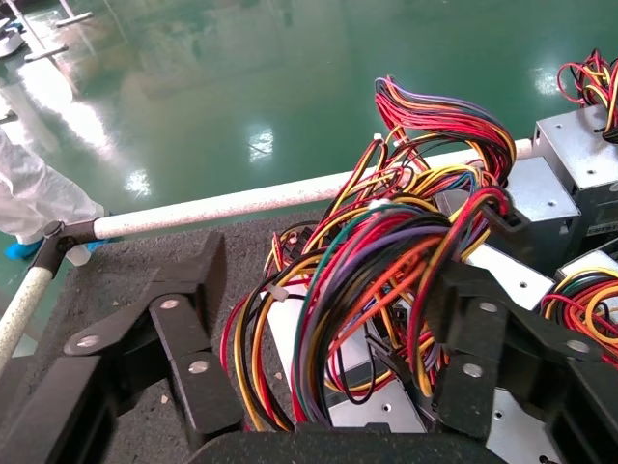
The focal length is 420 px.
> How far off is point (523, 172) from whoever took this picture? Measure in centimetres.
Along the camera's viewing axis, point (523, 172) is 32.8 centimetres out.
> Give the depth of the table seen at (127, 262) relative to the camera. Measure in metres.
The table seen at (127, 262) is at a depth of 0.569 metres.
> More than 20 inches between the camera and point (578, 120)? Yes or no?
no
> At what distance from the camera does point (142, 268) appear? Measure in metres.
In this image, the depth of point (142, 268) is roughly 0.555 metres.
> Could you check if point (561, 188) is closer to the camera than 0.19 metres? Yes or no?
no
